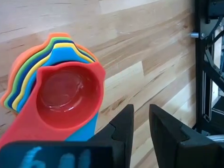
lateral correction for the red cup seen at (67, 95): left
camera range to the red cup seen at (67, 95): 14.5 centimeters
